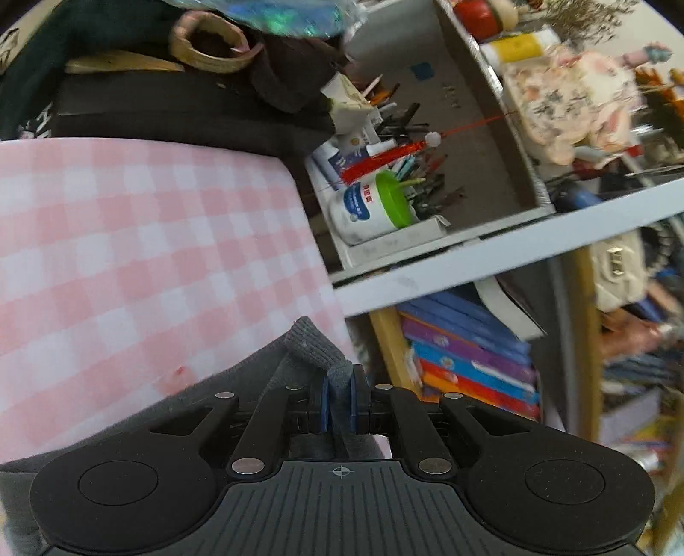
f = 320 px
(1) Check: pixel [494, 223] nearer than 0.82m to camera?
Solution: Yes.
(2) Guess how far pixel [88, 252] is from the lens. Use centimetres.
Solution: 15.0
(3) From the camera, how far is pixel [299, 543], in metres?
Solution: 0.039
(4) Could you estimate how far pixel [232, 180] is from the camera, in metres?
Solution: 0.287
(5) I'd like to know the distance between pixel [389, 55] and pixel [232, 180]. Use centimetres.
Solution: 45.3
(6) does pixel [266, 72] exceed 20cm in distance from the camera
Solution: Yes.
